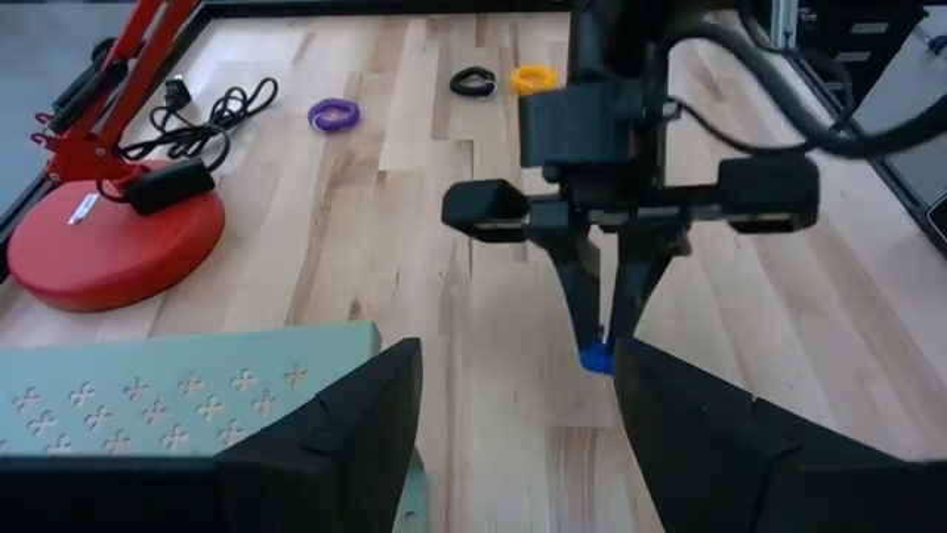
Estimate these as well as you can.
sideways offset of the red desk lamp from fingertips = left by 29.0 cm
